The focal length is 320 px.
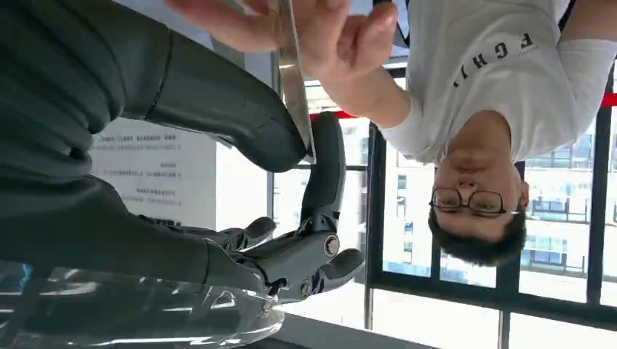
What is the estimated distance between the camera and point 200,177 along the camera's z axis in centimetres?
320.5

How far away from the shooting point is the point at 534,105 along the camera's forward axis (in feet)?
2.235

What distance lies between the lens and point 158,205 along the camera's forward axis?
3408 millimetres

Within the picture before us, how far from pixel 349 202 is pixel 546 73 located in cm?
305.6

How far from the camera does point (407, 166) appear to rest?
11.659 feet

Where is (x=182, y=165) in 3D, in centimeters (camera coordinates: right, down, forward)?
(-132.9, -12.1, 329.3)

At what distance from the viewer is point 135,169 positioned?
3.543m

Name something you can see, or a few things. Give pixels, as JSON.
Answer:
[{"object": "card", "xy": [295, 76]}]

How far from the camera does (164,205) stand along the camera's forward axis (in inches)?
132.99

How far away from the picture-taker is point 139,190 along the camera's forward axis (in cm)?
352.2

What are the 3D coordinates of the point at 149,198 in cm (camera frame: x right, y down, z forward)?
(-176.3, 23.5, 346.4)

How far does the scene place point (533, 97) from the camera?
0.681m
